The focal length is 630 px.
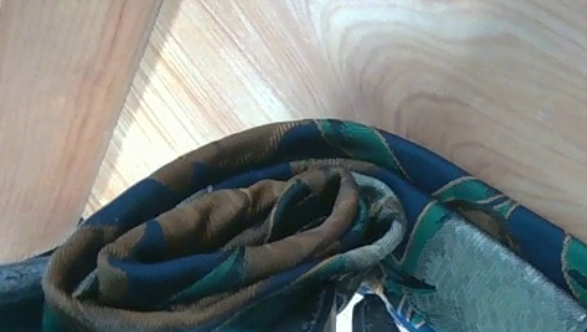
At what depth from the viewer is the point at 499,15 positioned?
124mm

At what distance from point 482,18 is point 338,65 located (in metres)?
0.041

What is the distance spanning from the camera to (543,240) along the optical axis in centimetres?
12.4

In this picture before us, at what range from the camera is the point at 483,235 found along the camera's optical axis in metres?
0.130

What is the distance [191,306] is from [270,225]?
24 mm

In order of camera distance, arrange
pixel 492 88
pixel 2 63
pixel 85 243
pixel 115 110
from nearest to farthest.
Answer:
1. pixel 85 243
2. pixel 492 88
3. pixel 2 63
4. pixel 115 110

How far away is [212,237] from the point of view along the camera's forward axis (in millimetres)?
119

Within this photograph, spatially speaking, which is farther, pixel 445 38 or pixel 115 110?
pixel 115 110

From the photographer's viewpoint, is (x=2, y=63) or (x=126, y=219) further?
(x=2, y=63)

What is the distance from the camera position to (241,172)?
13.4 cm

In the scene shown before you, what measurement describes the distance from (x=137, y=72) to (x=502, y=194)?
13.6 centimetres

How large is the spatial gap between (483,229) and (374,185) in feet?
0.084

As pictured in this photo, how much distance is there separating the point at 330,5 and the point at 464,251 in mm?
67

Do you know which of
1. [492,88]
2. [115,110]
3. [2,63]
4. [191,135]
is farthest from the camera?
[115,110]

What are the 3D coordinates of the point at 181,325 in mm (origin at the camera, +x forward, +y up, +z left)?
(103, -26, 18)

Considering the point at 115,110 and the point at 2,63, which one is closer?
the point at 2,63

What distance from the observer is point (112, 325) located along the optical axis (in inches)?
3.96

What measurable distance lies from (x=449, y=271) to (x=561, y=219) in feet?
0.086

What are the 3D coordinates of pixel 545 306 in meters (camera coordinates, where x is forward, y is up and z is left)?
(0.121, -0.028, -0.051)

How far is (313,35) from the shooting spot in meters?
0.161

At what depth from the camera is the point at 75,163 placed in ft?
0.808

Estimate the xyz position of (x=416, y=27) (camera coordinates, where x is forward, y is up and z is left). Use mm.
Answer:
(139, 30, -27)

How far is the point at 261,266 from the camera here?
11.3cm
